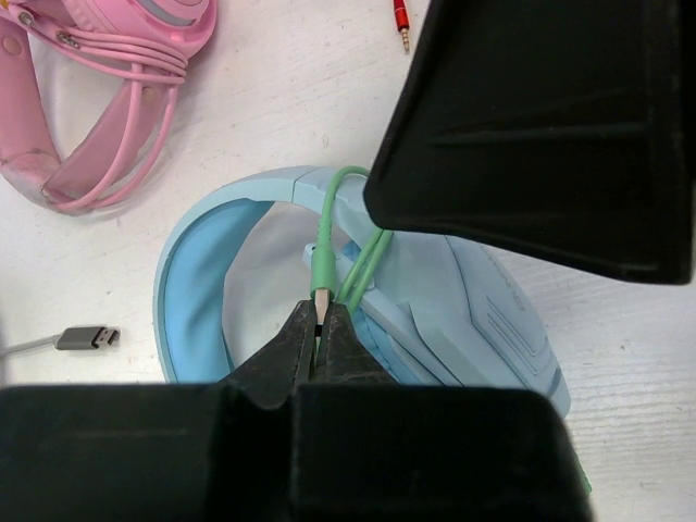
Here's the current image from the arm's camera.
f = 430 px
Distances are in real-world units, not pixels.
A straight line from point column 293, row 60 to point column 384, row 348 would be 21 centimetres long.
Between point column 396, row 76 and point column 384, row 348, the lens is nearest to point column 384, row 348.
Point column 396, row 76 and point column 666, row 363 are 21 centimetres apart.
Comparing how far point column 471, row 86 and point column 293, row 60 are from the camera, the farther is point column 293, row 60.
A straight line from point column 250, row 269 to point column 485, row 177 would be 21 centimetres long.
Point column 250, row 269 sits 28 centimetres from the camera.
